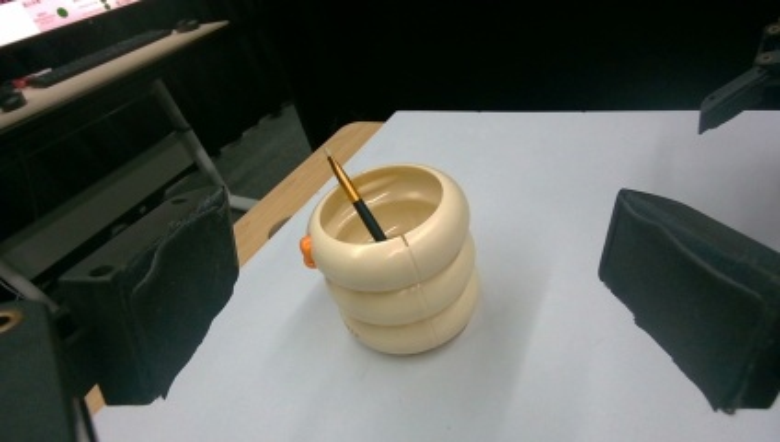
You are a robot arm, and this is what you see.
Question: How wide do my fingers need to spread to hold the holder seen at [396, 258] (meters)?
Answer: 0.11 meters.

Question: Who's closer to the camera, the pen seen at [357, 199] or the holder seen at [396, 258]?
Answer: The holder.

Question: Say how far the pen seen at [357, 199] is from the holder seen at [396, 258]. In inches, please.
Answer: 3 inches.

